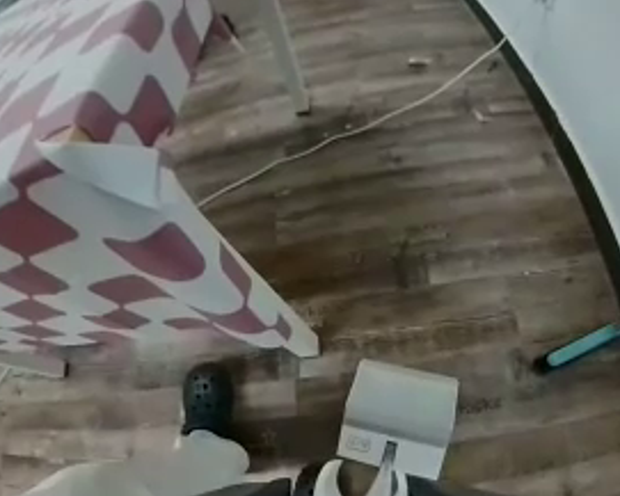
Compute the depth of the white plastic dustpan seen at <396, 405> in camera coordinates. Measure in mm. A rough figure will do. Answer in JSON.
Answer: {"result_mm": 662}
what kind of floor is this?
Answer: It's a brown wood-look plank floor with bits of debris on it.
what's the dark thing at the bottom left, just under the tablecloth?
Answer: a black clog-style shoe
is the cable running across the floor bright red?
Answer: No, the cable is white or off-white.
